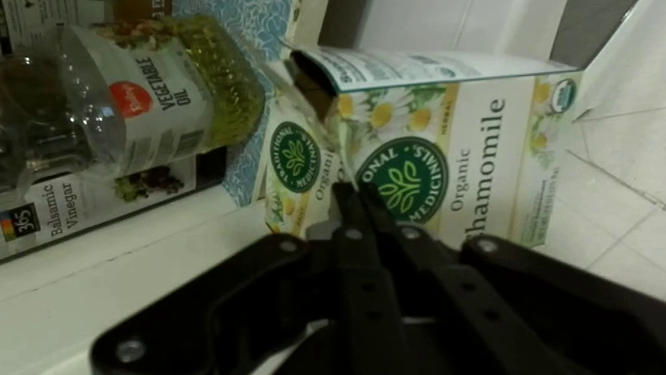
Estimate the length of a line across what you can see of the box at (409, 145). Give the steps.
True size: about 12.3 cm
Edge pixels: (267, 133), (558, 158)
Size in the image = sqrt((558 - 267)^2 + (158 - 133)^2) = 292 px
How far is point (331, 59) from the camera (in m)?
0.168
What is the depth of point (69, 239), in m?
0.300
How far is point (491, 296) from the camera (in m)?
0.094
